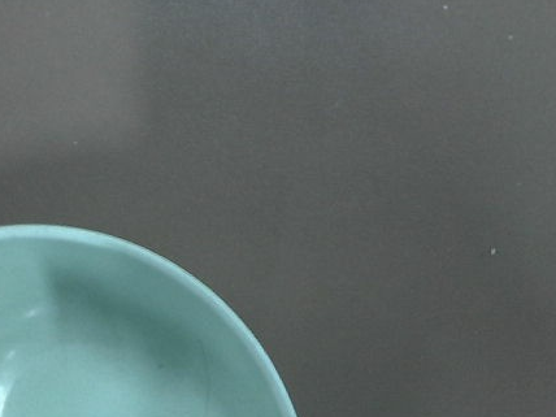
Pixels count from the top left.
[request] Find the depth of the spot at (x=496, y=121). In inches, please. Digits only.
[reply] 8.2
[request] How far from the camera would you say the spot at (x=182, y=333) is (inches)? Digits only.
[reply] 7.4
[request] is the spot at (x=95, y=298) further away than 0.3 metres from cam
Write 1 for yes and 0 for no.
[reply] 0
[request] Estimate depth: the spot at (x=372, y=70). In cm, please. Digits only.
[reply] 20.5
